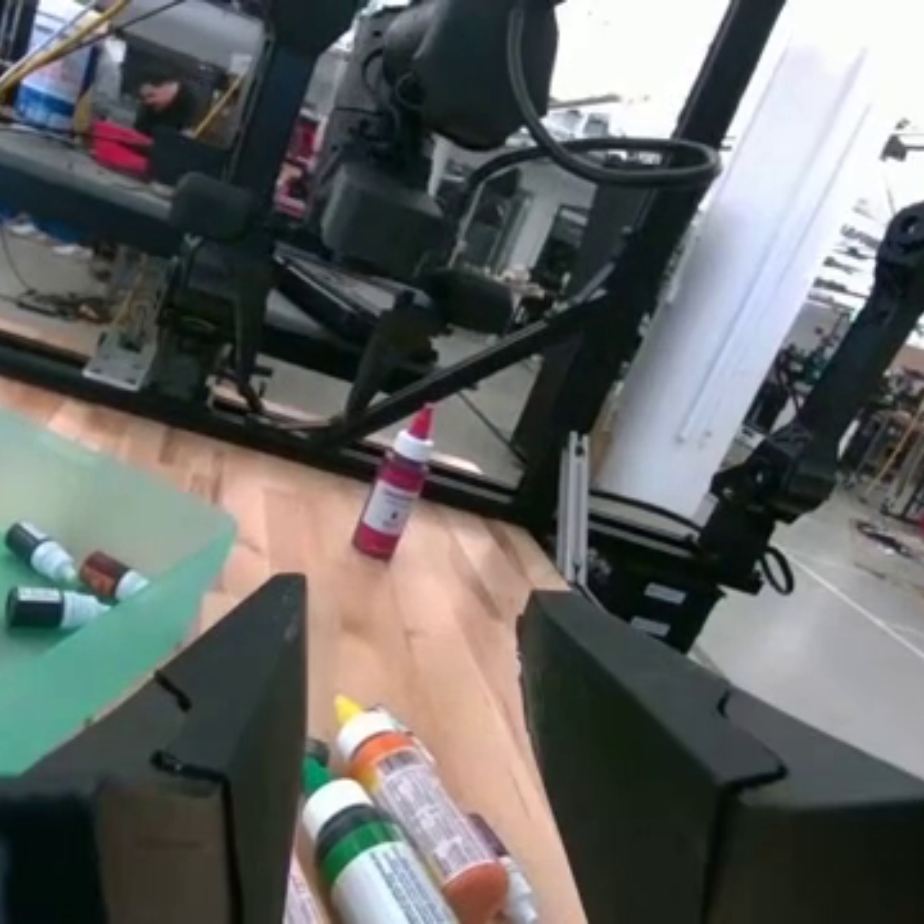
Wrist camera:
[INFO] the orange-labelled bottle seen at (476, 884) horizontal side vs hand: Right.
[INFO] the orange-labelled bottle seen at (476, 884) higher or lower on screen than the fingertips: Lower.
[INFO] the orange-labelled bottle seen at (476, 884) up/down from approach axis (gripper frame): 17.2 centimetres down.
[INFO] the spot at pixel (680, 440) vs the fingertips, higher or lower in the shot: Higher.
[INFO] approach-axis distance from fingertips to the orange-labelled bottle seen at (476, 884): 11.9 centimetres.
